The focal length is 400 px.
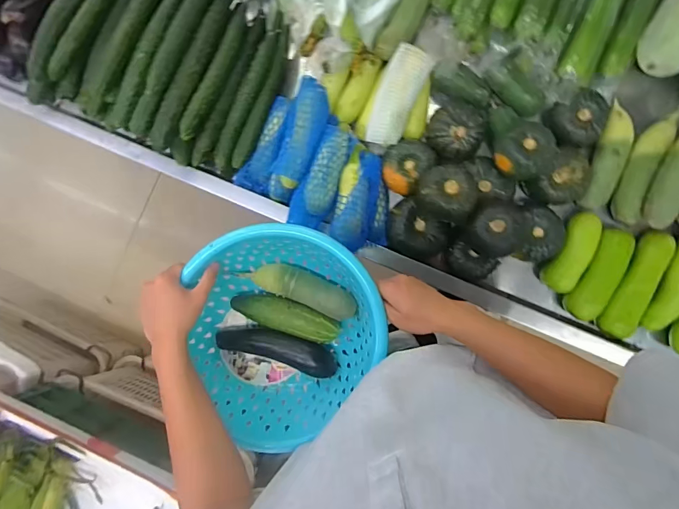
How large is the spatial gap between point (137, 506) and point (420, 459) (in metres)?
0.766

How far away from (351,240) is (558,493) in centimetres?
55.4

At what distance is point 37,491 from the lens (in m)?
0.761

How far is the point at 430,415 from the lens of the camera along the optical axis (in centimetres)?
35.9

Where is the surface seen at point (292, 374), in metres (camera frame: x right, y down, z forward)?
(-0.079, 0.202, 0.662)

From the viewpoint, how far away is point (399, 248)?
0.755 metres

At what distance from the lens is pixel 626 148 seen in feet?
2.467

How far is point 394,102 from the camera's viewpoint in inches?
29.73

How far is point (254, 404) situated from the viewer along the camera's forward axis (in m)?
0.615

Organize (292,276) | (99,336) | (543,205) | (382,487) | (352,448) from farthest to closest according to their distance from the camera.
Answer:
(99,336), (543,205), (292,276), (352,448), (382,487)

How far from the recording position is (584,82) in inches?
28.96

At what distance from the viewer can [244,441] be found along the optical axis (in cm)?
55.6

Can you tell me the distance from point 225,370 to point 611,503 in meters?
0.542

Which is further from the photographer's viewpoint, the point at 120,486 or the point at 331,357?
the point at 120,486

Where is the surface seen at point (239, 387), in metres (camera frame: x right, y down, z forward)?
(-0.160, 0.212, 0.631)

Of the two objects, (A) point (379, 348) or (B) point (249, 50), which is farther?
(B) point (249, 50)

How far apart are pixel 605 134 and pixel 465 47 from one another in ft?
1.064

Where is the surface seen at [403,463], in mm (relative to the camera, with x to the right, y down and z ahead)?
(50, 165, 311)

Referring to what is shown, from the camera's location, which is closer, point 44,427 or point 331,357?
point 331,357

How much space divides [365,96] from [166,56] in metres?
0.382

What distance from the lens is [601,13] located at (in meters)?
0.699

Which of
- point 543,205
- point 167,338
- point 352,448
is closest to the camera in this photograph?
point 352,448

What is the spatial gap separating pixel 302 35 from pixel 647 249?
0.784 metres
